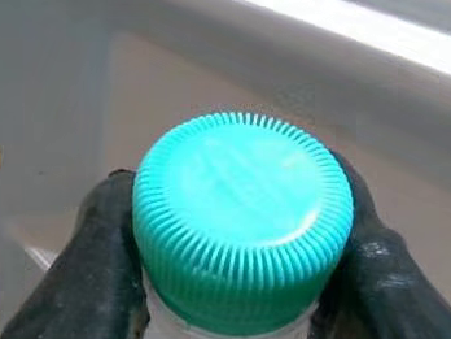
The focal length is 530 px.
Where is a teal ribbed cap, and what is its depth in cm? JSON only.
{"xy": [244, 207], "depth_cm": 7.3}
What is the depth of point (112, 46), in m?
0.31
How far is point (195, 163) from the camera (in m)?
0.08
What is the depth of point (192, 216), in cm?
7.2
